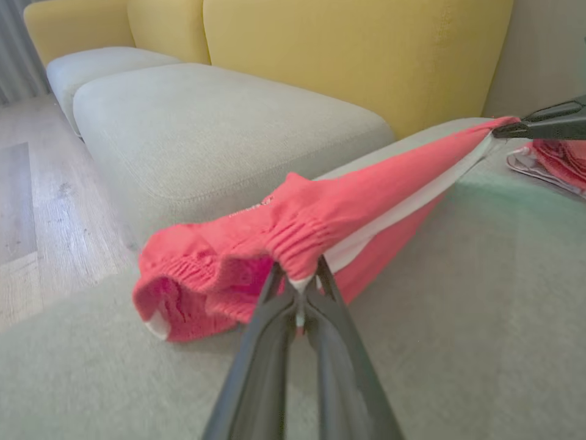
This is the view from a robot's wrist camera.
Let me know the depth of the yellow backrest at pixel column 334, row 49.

about 31.7 inches

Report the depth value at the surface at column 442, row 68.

about 25.5 inches

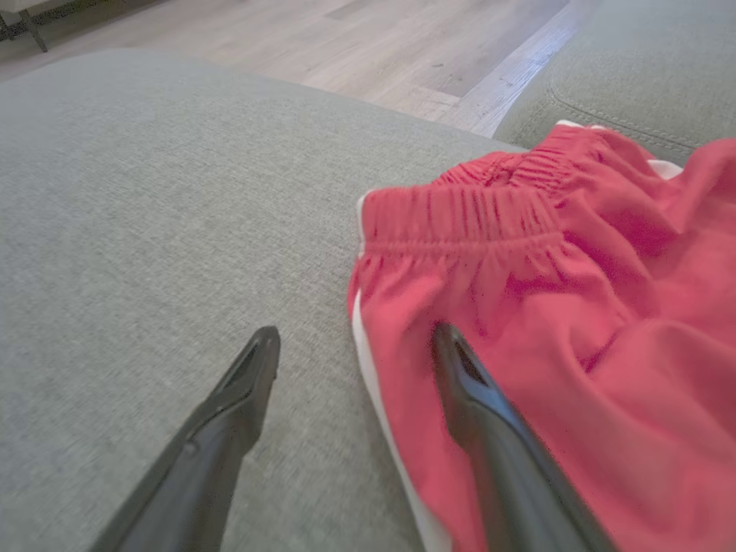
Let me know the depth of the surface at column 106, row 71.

about 12.4 inches

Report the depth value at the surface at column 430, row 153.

about 8.5 inches

